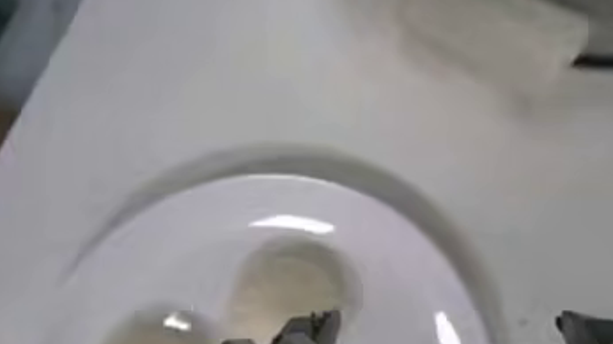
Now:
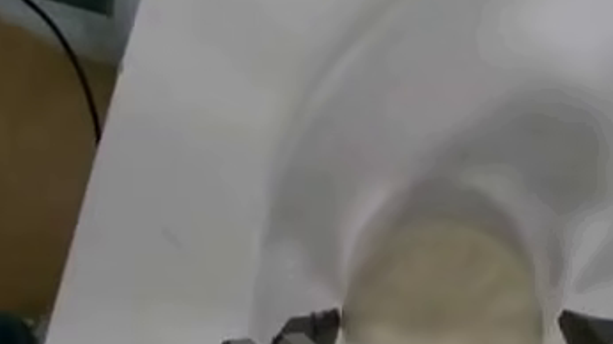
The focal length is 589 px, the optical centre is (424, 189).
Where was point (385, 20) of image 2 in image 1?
[146, 211]
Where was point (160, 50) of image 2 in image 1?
[0, 197]
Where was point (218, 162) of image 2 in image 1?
[26, 275]
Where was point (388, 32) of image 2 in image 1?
[147, 218]
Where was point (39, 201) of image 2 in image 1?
out of view
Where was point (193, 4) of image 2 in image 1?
[29, 171]
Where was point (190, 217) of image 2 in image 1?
out of view
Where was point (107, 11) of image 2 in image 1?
out of view
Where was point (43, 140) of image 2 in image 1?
out of view
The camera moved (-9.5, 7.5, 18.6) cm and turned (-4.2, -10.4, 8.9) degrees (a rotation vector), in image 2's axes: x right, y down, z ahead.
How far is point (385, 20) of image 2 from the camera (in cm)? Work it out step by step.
Match in image 1: (146, 211)
Lens distortion: small
Without the rotation = (146, 211) rotated by (4.2, 10.4, -8.9) degrees = (271, 200)
Disparity in y = 200 - 20 = 180 px
Pixels from centre = 200 - 189 = 11 px
Depth = (focal length * move down - pixels from centre * move ahead) / disparity = (589 * 7.5 - 11 * 18.6) / 180 = (4417.5 - 204.6) / 180 = 4212.9 / 180 = 23.4 cm
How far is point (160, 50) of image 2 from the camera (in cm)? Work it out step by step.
Match in image 1: (0, 197)
Lens distortion: small
Without the rotation = (0, 197) rotated by (4.2, 10.4, -8.9) degrees = (148, 206)
Disparity in y = 206 - 50 = 156 px
Pixels from centre = 206 - 189 = 17 px
Depth = (focal length * move down - pixels from centre * move ahead) / disparity = (589 * 7.5 - 17 * 18.6) / 156 = (4417.5 - 316.2) / 156 = 4101.3 / 156 = 26.3 cm
